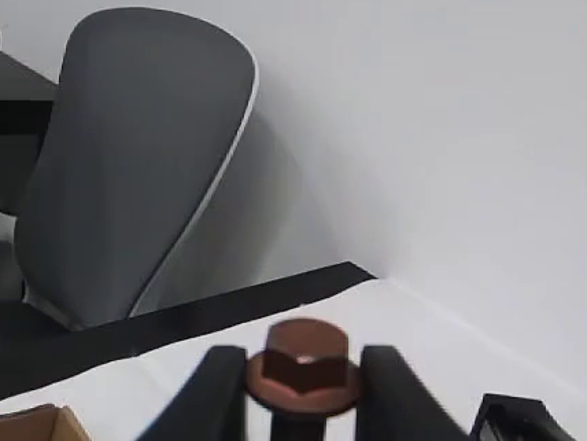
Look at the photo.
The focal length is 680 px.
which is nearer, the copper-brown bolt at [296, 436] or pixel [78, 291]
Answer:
That's the copper-brown bolt at [296, 436].
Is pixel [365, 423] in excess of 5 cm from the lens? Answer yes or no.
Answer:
Yes
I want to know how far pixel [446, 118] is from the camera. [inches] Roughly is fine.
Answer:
It's about 32 in away.
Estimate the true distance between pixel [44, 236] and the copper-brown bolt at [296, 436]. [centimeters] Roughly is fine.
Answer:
Roughly 106 cm.
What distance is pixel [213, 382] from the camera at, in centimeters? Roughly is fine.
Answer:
That's 10 cm.
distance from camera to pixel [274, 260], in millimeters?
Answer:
It's about 1039 mm away.
